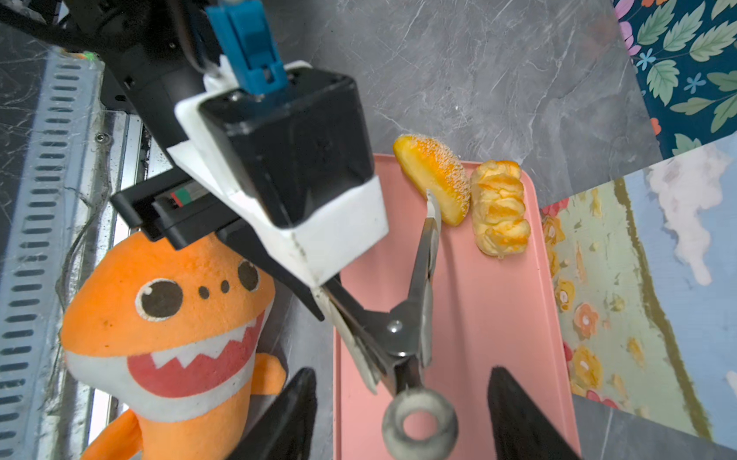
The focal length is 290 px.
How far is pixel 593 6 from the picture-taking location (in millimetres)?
511

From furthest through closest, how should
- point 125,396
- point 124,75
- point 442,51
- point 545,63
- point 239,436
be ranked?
point 545,63 > point 442,51 > point 239,436 > point 125,396 > point 124,75

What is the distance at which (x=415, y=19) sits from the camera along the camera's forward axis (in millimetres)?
415

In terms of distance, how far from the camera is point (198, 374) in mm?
209

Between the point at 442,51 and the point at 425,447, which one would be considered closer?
the point at 425,447

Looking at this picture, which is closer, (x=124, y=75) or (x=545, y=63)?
(x=124, y=75)

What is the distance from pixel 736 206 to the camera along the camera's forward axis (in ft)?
0.597

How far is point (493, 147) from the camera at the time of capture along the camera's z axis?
15.52 inches

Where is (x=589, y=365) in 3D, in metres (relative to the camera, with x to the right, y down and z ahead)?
(0.240, 0.138, 0.302)

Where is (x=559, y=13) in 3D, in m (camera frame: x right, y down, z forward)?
(0.350, -0.372, 0.486)

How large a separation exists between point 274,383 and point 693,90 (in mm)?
747

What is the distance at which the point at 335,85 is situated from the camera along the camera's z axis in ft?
0.214

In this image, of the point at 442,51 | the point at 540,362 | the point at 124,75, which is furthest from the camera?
the point at 442,51

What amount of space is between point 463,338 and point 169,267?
0.281 m

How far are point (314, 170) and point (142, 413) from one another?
0.229 metres

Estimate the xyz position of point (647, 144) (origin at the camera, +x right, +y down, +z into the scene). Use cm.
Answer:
(49.0, -14.2, 46.0)

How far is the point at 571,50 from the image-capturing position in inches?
18.51

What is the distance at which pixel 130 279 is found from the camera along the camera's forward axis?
0.199 metres

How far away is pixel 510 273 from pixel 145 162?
41.2 centimetres

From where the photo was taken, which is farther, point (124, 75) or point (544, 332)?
point (544, 332)

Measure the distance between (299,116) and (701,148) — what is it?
0.320 metres

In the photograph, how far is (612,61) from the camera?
487mm

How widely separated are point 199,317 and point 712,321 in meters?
0.361
